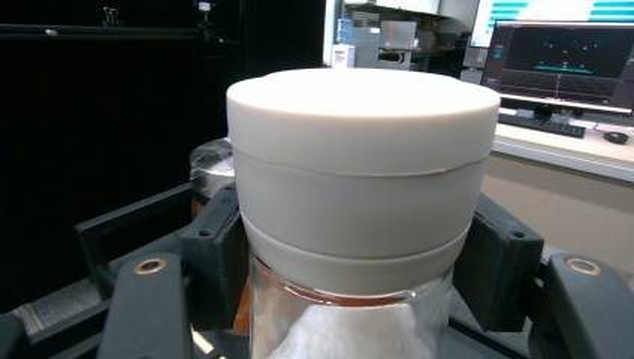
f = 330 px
Is the spot at pixel 193,60 farther from the camera than the spot at pixel 144,292? (Y/N)
Y
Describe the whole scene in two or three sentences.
A clear container with a wide off-white lid stands between the black fingers of a gripper. A dark backdrop fills the left side, while a desk with a screen, keyboard and mouse is on the right. A water cooler with a blue bottle can be seen in the background.
Depth to the monitor at pixel 562,62, please. Report lengths in meters.
about 1.466 meters
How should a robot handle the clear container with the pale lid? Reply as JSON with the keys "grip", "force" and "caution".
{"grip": "hold it from both sides", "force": "firm but gentle", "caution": "keep it upright and avoid knocking the clear body"}
Determine the distance from the monitor at pixel 562,62 to the spot at pixel 193,60. Report lengths in meters.
about 1.632 meters
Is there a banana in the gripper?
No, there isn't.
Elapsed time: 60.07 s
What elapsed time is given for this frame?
60.07 s
